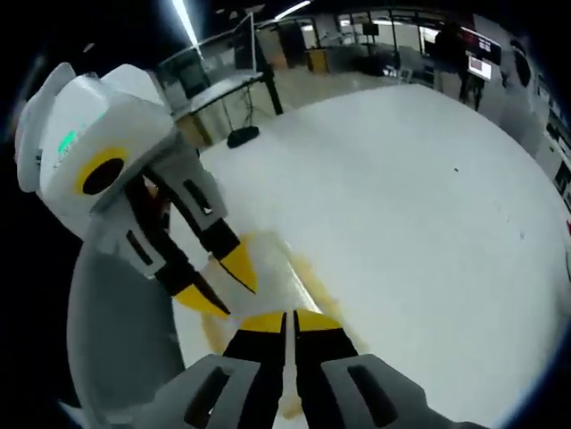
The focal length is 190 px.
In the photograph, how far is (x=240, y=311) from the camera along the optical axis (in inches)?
8.78

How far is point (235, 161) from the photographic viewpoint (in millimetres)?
437

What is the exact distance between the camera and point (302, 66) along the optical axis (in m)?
3.786

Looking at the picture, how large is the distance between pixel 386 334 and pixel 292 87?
3941 mm

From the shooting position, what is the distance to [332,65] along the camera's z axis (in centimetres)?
320.1

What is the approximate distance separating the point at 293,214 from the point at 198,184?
0.655 ft

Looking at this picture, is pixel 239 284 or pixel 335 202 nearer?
pixel 239 284

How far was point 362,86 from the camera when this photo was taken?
252.1 cm

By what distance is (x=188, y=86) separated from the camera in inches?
139.65

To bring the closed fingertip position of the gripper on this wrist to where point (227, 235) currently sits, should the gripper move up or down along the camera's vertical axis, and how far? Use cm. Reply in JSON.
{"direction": "up", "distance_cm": 4.5}

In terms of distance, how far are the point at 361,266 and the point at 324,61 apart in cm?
475.5

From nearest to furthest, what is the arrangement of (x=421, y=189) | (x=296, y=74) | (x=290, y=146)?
(x=421, y=189)
(x=290, y=146)
(x=296, y=74)

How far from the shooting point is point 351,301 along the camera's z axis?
0.199 metres

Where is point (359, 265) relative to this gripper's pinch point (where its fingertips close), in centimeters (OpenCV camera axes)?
(7.8, 0.2, 9.5)

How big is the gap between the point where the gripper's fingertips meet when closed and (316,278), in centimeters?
10.5

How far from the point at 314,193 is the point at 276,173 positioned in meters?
0.101

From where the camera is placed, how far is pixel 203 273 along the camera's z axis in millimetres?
270

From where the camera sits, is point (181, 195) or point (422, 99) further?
point (422, 99)

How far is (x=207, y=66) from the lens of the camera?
3282 millimetres

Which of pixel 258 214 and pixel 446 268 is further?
pixel 258 214

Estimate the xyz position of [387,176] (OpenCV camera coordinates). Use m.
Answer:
(0.176, -0.078, 0.297)

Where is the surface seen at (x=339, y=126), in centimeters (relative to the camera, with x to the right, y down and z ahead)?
(13.2, -24.2, 43.3)

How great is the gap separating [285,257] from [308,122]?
395 millimetres

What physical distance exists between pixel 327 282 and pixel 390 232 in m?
0.112

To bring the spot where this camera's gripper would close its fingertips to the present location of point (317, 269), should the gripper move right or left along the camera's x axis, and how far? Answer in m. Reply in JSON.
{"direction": "right", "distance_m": 0.026}

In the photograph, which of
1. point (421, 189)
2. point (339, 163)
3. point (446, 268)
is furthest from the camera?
point (339, 163)

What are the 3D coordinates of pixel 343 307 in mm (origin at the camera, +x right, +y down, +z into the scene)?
(64, 102, 198)
